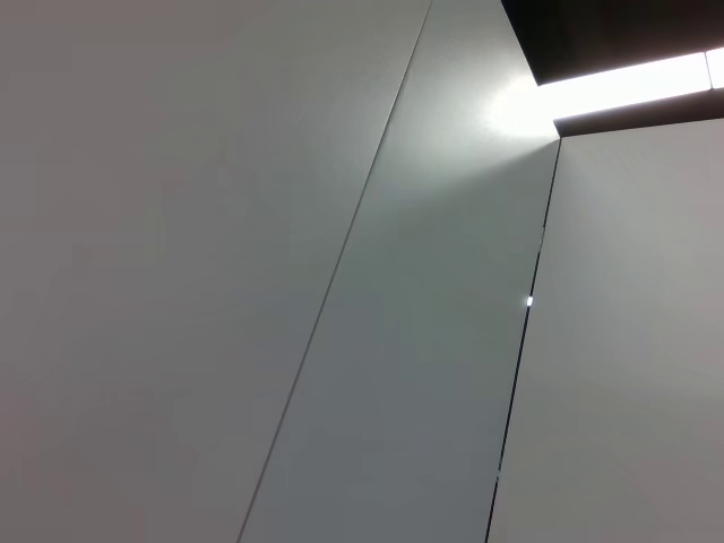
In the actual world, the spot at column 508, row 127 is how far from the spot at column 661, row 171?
0.239 m.

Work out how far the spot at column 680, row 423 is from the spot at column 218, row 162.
0.590 m.

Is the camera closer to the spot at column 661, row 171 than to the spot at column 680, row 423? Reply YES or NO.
NO.

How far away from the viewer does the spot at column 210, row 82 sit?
0.478 m.

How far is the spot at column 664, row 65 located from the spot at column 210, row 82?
2.716 m.

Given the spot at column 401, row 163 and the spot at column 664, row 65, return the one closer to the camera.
The spot at column 401, row 163.

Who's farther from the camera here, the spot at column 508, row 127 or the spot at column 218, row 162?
The spot at column 508, row 127.

